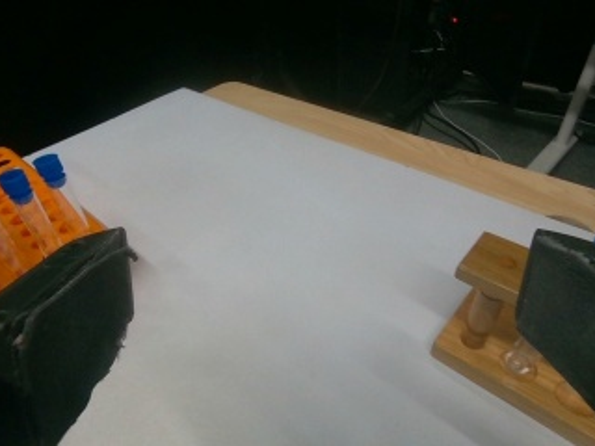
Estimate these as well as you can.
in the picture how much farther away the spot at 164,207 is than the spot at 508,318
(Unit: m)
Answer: 0.140 m
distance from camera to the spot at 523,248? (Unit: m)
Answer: 0.215 m
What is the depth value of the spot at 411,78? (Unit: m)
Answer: 1.695 m
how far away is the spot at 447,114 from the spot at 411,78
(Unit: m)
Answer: 0.296 m
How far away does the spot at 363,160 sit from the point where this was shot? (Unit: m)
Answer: 0.446 m
